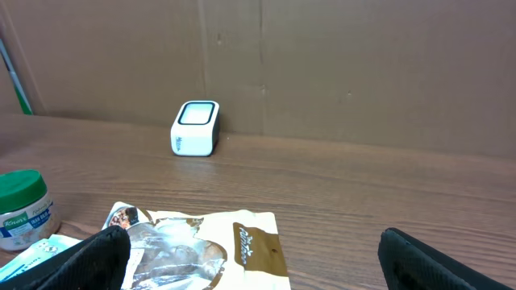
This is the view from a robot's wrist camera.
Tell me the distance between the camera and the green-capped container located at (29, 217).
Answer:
32.2 cm
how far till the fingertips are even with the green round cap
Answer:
19.7 cm
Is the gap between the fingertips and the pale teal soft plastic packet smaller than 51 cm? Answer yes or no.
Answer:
yes
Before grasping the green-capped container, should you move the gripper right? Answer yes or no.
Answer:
no
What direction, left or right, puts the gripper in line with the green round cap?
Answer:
left
